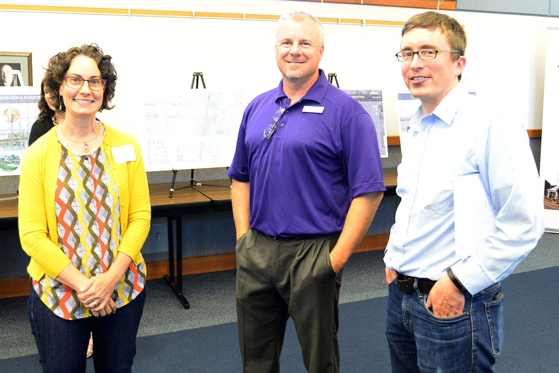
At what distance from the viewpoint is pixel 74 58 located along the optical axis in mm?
1504

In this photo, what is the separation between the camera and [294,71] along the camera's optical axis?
5.28 feet

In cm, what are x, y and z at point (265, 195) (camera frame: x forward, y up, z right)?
(165, -3, -5)

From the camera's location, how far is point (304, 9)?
4121 millimetres

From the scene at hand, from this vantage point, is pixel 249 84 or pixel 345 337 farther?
pixel 249 84

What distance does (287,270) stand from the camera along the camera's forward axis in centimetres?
163

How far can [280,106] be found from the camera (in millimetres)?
1700

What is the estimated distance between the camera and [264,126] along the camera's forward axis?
1675mm

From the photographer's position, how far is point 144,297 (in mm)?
1620

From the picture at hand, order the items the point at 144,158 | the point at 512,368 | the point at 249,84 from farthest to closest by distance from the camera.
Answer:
1. the point at 249,84
2. the point at 144,158
3. the point at 512,368

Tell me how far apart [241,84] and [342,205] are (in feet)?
8.35

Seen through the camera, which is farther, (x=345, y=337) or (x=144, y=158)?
(x=144, y=158)

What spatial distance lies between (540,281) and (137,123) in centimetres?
325

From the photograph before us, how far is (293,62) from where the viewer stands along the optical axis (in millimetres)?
1605

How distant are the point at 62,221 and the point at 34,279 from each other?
214 mm

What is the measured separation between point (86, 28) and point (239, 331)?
8.92 feet

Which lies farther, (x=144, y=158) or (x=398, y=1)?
(x=398, y=1)

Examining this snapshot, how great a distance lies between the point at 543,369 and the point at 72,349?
87.8 inches

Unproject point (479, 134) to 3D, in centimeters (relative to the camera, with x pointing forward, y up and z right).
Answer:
(114, 13, 48)

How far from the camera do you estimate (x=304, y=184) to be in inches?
62.9

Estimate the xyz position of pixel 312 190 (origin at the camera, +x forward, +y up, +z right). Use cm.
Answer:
(161, -1, 11)

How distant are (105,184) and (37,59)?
2.36 meters

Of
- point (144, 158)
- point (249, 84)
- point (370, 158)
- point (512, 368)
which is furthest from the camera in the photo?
point (249, 84)
